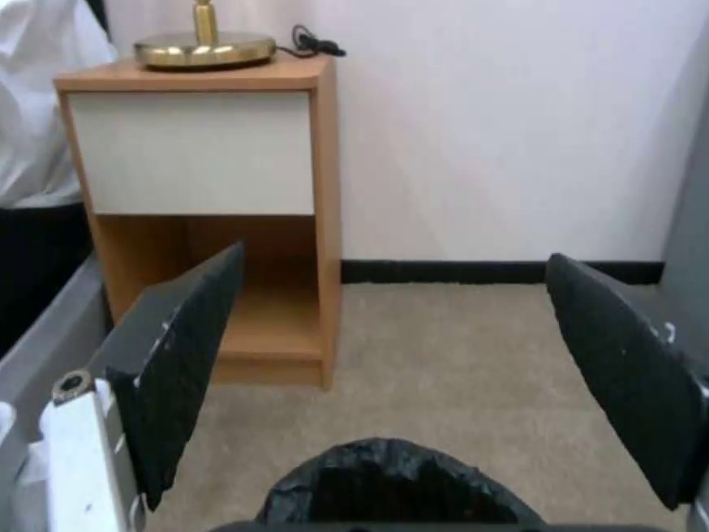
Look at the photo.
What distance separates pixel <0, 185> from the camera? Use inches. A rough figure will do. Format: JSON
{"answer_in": 19}
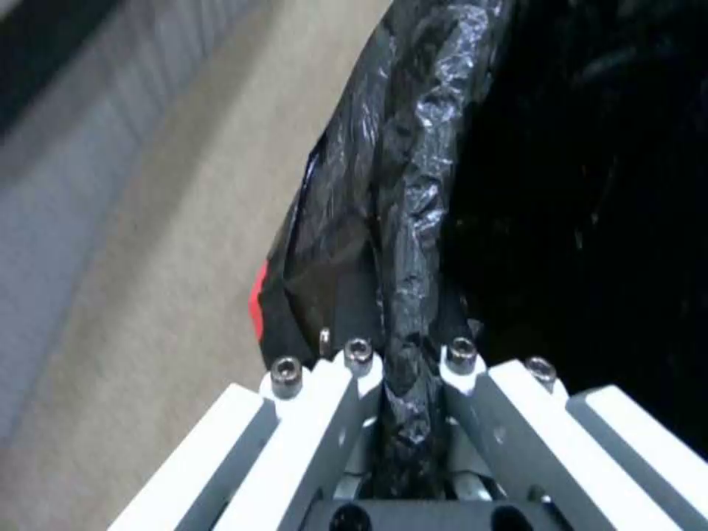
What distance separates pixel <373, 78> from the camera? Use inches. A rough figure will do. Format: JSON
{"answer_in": 5}
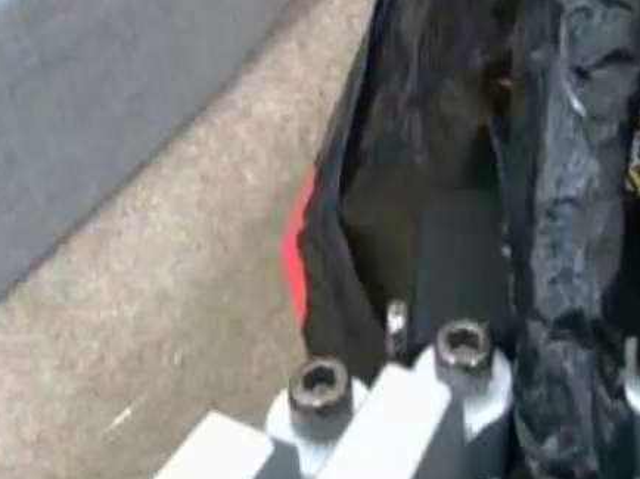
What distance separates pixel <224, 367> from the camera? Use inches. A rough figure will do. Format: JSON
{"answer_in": 19}
